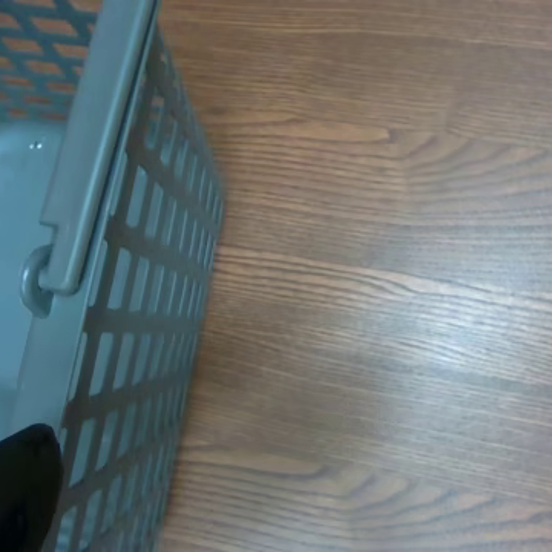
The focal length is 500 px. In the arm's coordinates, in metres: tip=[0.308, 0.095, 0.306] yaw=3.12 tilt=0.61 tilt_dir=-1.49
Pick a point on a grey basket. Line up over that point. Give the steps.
Grey basket: pixel (20, 224)
Going straight down, the gripper lands at: (340, 377)
Offset right in the picture ~ -0.284 m
Offset up in the picture ~ 0.131 m
Picture right, in the arm's axes = (cos(yaw), sin(yaw)) = (cos(3.12), sin(3.12)) = (-1.000, 0.022)
Picture up, in the arm's axes = (-sin(yaw), cos(yaw)) = (-0.022, -1.000)
Move = offset right * picture right + offset up * picture up = -0.284 * (-1.000, 0.022) + 0.131 * (-0.022, -1.000) = (0.281, -0.137) m
Target = tip + move = (0.308, 0.095) + (0.281, -0.137) = (0.589, -0.042) m
Length of the move = sqrt(0.281**2 + (-0.137)**2) = 0.313 m
Already lined up (within 0.02 m)? 0.313 >= 0.02, so no
